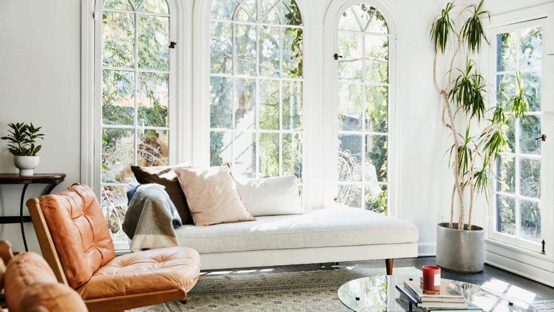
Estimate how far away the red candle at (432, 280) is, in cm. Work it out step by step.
Opposite edges: (431, 265), (431, 291)
Real size ≈ 13.0 cm
Apparent size = 291 - 265 = 26 px
Focal length ≈ 470 px
Depth = focal length * real size / apparent size = 470 * 13.0 / 26 = 235.0 cm
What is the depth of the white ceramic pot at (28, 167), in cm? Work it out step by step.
Opposite edges: (13, 161), (39, 161)
Real size ≈ 19.7 cm
Apparent size = 39 - 13 = 26 px
Depth = focal length * real size / apparent size = 470 * 19.7 / 26 = 356.1 cm
